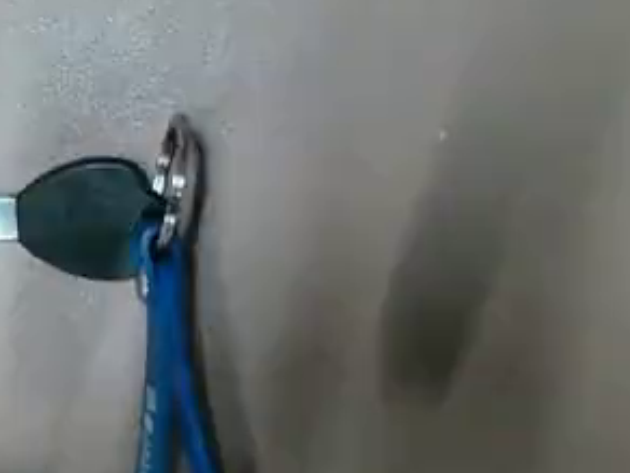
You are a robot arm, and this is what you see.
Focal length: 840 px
Question: How far into the scene is the spot at pixel 285,454, counting from the camera?
Answer: 192 millimetres.

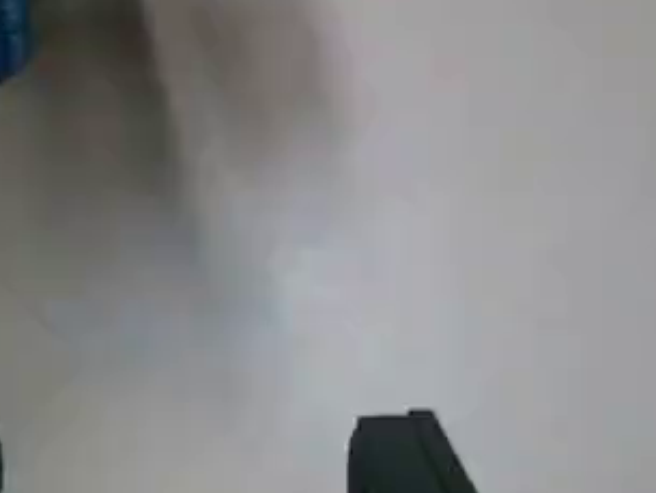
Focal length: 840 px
Question: How far into the scene is the spot at pixel 220,425, counting from the camera?
Answer: 357 millimetres.

